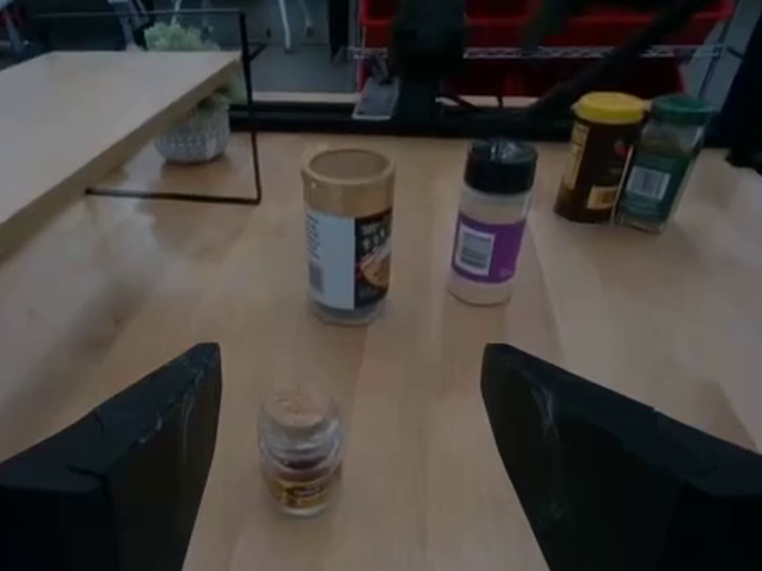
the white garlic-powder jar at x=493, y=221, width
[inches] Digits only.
1.7

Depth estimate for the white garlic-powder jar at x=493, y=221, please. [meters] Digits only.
0.356

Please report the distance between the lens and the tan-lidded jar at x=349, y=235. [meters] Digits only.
0.337

